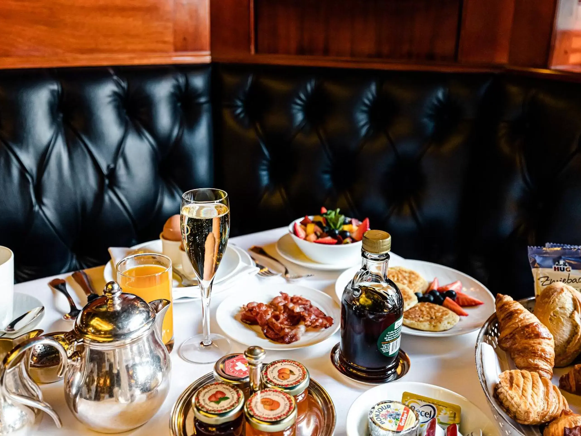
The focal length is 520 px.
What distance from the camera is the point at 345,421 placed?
612 millimetres

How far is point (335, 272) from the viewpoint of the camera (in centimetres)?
103

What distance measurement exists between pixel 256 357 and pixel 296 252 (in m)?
0.55

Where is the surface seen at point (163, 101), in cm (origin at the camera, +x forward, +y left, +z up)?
(154, 38, 34)

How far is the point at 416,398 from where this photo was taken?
613 millimetres

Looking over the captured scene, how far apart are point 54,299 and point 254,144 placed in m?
0.86

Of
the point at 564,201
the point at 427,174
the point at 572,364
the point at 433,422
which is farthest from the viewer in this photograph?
the point at 427,174

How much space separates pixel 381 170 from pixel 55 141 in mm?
897

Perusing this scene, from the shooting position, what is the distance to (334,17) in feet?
5.08

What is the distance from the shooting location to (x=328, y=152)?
154 centimetres

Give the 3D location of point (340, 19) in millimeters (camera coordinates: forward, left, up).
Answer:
(1547, -149, 595)

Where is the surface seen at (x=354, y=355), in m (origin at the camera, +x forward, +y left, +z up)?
(0.70, -0.09, -0.19)

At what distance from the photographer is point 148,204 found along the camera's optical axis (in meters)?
1.59

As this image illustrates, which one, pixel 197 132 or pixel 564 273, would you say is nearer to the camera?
pixel 564 273

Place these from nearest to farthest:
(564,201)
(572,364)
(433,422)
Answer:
(433,422)
(572,364)
(564,201)

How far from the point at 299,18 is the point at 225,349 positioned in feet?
3.77

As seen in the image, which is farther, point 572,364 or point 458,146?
point 458,146

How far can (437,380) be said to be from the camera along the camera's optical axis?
708 millimetres

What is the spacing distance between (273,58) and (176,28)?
0.32 meters

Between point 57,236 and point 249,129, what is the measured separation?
64 centimetres

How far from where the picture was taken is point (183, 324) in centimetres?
84

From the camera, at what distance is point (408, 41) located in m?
1.50

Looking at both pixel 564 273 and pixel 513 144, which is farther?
pixel 513 144
